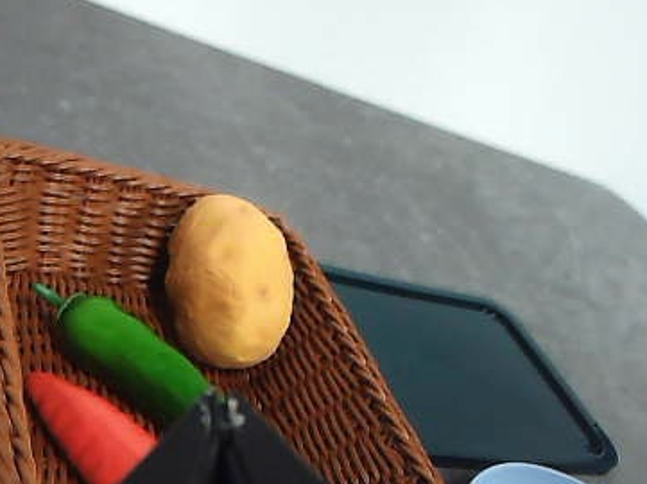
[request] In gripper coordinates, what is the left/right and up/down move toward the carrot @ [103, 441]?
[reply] 4.5 cm to the left and 10.5 cm down
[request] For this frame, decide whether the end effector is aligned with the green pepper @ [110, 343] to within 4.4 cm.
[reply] Nope
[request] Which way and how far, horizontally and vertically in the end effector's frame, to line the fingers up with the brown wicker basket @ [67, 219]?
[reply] 7.9 cm to the left and 5.6 cm down
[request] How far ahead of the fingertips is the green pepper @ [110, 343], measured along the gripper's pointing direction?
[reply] 20.5 cm
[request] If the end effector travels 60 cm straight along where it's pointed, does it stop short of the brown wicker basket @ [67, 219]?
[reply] Nope
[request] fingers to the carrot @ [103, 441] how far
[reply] 19.0 cm
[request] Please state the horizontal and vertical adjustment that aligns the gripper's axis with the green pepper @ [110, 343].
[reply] 4.9 cm to the left and 8.9 cm down
